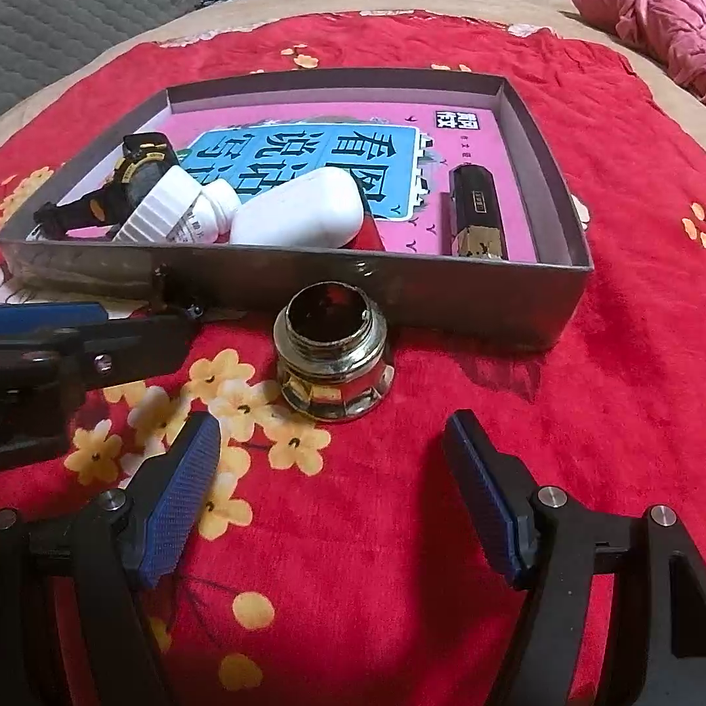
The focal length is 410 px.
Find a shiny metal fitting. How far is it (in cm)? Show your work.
Position in the image: (329, 336)
Opposite edges: (320, 283), (343, 420)
Size in the image = sqrt((343 - 320)^2 + (420 - 283)^2) = 139 px
Real size ≈ 4.7 cm
Distance from the camera = focal length * real size / size in the image = 410 * 4.7 / 139 = 13.9 cm
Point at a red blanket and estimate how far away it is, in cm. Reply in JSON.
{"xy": [336, 582], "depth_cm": 10.1}
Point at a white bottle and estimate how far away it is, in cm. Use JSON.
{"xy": [315, 209], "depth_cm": 15.6}
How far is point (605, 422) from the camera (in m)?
0.121
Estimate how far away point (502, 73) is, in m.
0.349
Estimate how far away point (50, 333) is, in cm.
7.8
